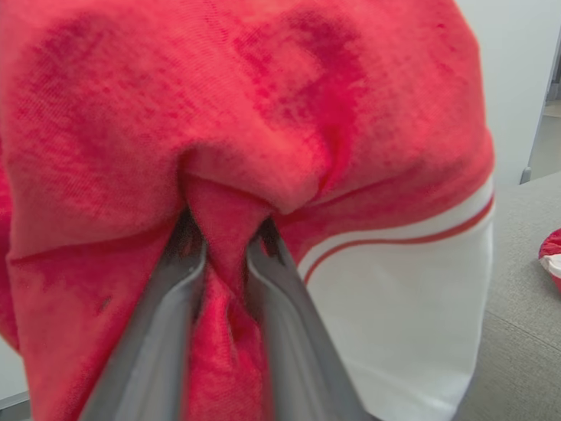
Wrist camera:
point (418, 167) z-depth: 0.10 m
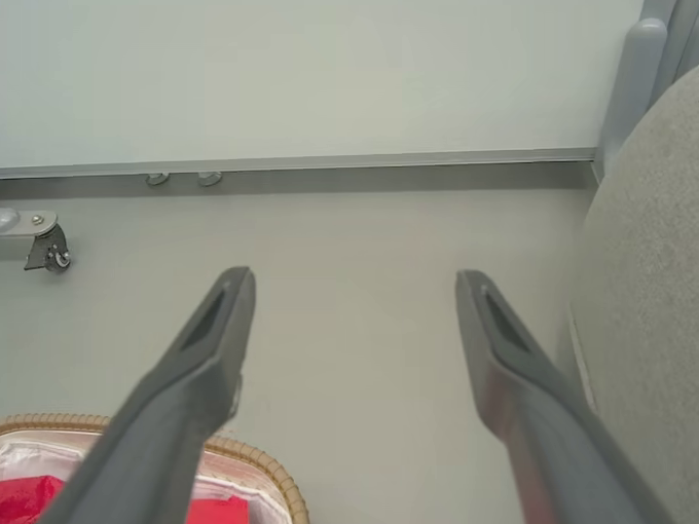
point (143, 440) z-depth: 0.07 m
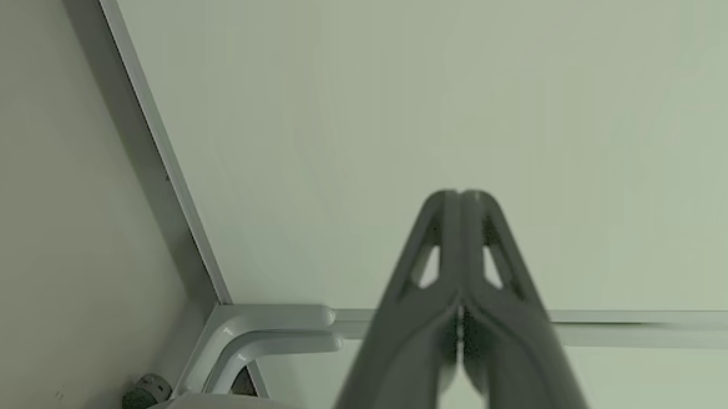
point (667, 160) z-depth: 0.68 m
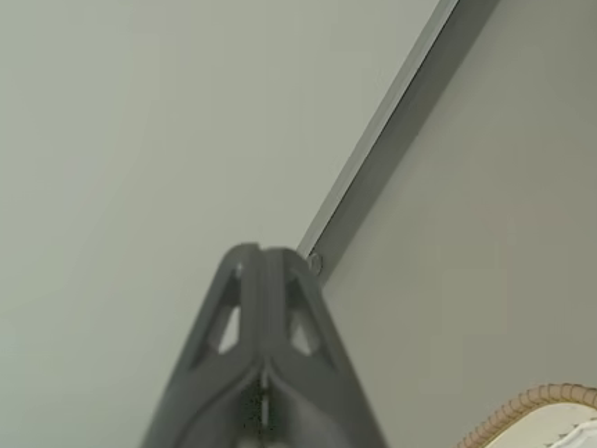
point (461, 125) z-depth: 0.78 m
